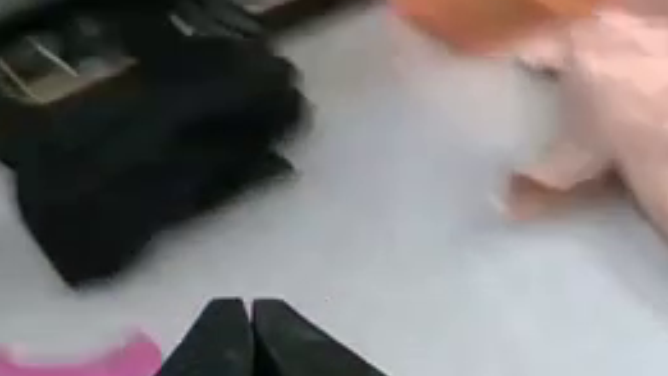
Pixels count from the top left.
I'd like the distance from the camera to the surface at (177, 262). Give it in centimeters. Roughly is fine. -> 46
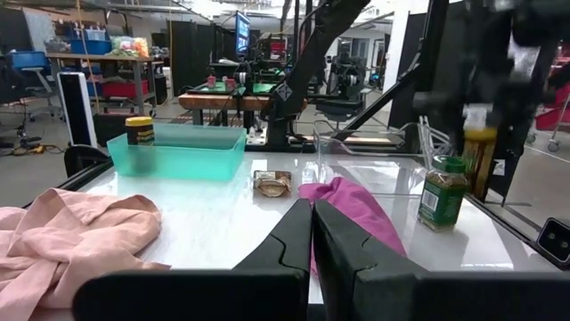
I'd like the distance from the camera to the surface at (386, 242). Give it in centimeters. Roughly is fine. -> 34
